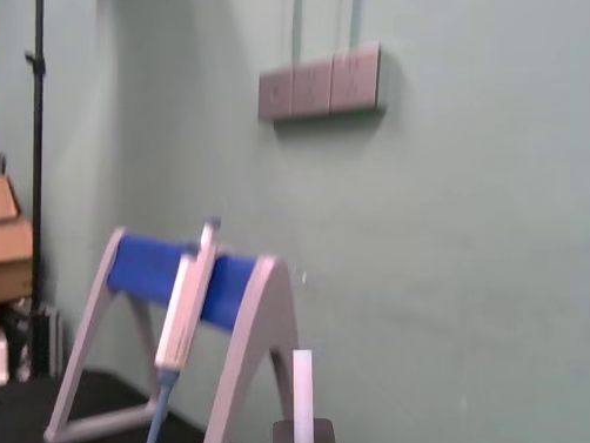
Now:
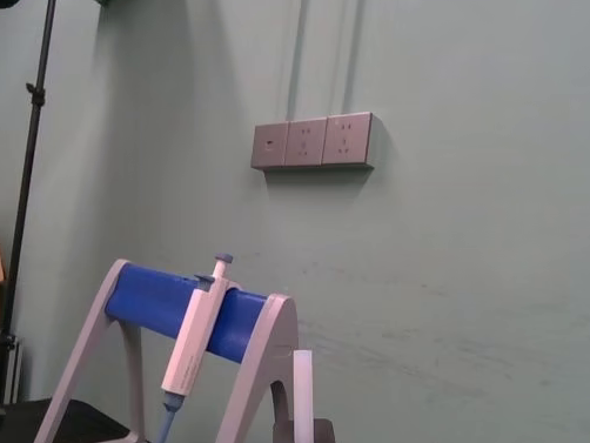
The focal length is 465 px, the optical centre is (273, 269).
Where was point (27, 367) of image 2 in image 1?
[69, 336]
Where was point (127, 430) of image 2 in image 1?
[145, 398]
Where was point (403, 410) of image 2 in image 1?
[428, 366]
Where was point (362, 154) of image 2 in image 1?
[372, 96]
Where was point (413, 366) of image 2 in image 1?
[436, 320]
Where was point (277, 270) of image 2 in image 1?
[293, 227]
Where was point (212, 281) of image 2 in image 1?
[199, 249]
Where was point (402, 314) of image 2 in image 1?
[423, 266]
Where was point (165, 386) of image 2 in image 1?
[158, 359]
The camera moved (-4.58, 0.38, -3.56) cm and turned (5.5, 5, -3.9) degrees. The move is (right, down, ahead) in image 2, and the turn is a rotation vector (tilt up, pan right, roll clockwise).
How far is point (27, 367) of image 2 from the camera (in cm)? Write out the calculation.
Match in image 1: (69, 336)
Lens distortion: small
With the camera's turn undone = (69, 336) rotated by (-5.5, -5, 3.9) degrees = (8, 370)
Disparity in x = 8 - 27 = -19 px
Pixels from centre = 8 - 273 = -265 px
Depth = (focal length · move right - pixels from centre · move ahead) / disparity = (465 · (-4.58) - (-265) · (-3.56)) / (-19) = (-2129.7 - 943.4) / (-19) = -3073.1 / (-19) = 161.7 cm
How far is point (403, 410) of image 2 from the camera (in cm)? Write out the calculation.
Match in image 1: (428, 366)
Lens distortion: small
With the camera's turn undone = (428, 366) rotated by (-5.5, -5, 3.9) degrees = (379, 420)
Disparity in x = 379 - 403 = -24 px
Pixels from centre = 379 - 273 = 106 px
Depth = (focal length · move right - pixels from centre · move ahead) / disparity = (465 · (-4.58) - 106 · (-3.56)) / (-24) = (-2129.7 - (-377.36)) / (-24) = -1752.34 / (-24) = 73.0 cm
